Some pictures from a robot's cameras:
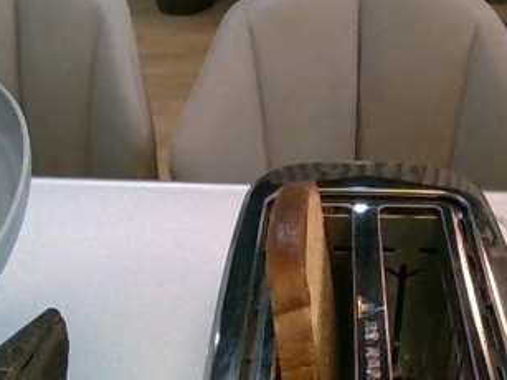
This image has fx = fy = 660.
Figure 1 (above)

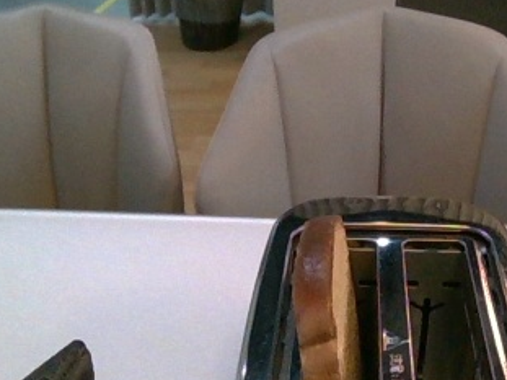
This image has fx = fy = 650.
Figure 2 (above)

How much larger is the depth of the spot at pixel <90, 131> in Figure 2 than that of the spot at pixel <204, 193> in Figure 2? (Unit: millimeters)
150 millimeters
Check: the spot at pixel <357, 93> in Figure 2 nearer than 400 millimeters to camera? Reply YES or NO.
NO
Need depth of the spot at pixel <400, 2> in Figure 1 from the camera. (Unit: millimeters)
866 millimeters
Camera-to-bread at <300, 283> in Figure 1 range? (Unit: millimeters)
291 millimeters
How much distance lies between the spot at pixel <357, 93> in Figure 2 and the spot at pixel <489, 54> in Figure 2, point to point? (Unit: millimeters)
181 millimeters
